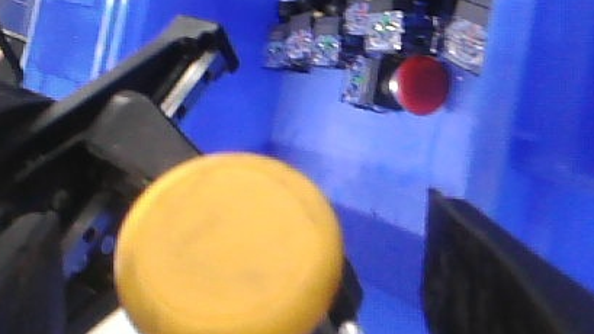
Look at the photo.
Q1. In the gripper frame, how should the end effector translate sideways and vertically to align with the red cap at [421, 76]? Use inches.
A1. Right: 4.6 in, then down: 3.8 in.

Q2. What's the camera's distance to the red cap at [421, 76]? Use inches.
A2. 17.9 in.

